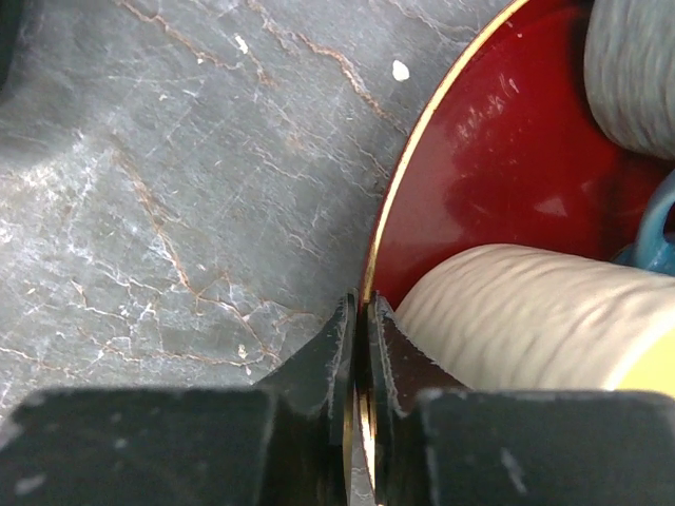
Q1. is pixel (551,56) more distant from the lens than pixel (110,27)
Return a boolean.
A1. True

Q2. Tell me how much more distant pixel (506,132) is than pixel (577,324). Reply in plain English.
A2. Close to 6.3 centimeters.

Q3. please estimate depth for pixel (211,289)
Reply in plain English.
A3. 14.8 centimeters from the camera.

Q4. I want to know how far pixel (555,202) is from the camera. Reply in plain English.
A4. Roughly 17.6 centimeters from the viewpoint.

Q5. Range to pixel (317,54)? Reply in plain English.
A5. About 15.2 centimeters from the camera.

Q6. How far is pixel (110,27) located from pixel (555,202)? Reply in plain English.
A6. That's roughly 16.4 centimeters.

